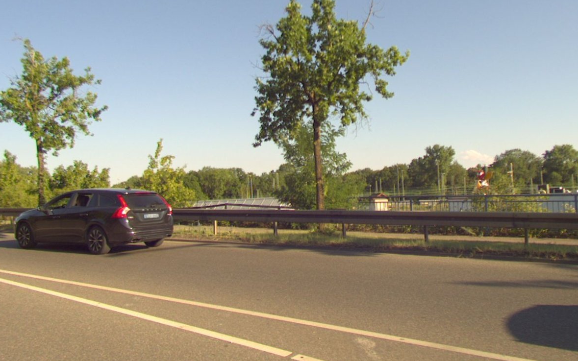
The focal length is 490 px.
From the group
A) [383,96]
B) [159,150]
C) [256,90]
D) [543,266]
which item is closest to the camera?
[543,266]

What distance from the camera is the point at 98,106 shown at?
62.0 ft

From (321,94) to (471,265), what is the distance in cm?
541

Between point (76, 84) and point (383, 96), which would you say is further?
point (76, 84)

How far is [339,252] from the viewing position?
10731 millimetres

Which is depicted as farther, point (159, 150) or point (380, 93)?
point (159, 150)

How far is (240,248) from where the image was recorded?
12019 millimetres

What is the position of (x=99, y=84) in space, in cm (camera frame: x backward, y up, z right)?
(-1968, 372, -756)

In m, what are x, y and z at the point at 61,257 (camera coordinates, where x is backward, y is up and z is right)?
(-11.07, -1.68, -5.12)

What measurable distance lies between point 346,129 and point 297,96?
2.64 metres

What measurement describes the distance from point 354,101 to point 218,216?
4678 millimetres

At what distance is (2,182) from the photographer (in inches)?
1156

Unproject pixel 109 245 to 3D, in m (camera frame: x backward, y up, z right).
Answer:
(-10.64, -1.37, -3.88)

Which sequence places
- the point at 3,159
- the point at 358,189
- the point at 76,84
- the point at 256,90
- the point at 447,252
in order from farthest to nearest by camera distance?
1. the point at 3,159
2. the point at 76,84
3. the point at 358,189
4. the point at 256,90
5. the point at 447,252

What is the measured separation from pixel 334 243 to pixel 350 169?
6115mm

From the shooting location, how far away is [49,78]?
1861cm

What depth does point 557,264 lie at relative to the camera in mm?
8479

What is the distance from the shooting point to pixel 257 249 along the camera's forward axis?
11701 millimetres

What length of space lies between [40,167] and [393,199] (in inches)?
535

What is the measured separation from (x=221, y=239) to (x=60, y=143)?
12093mm

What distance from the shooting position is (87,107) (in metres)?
19.3

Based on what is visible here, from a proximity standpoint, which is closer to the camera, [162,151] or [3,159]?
[162,151]

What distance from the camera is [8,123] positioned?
1953 cm
